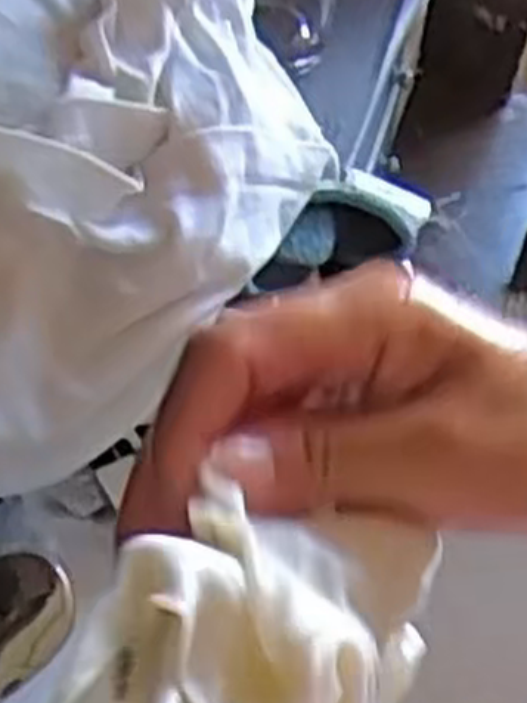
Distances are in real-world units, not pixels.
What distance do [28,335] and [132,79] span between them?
0.298 ft

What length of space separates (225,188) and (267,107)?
64mm

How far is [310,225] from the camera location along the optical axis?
463 millimetres

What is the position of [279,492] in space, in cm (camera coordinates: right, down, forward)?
(0.4, 3.1, 25.5)

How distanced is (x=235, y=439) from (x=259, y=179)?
0.192 m

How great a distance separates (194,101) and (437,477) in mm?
197

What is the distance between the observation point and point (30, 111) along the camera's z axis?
390 millimetres

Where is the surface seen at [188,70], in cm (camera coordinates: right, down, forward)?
(-2.5, -9.3, 41.1)

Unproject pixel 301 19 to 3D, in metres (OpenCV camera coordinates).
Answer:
(0.020, -0.165, 0.618)

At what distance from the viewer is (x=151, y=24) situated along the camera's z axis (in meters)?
0.425

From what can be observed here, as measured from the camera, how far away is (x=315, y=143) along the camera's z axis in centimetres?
45.9

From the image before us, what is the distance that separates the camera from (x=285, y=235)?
45.3 cm

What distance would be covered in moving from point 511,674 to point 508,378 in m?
0.292

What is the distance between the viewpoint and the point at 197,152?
15.92 inches

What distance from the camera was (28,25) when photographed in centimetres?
40.4

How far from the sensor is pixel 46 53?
40.2 centimetres

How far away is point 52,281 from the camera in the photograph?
383 mm
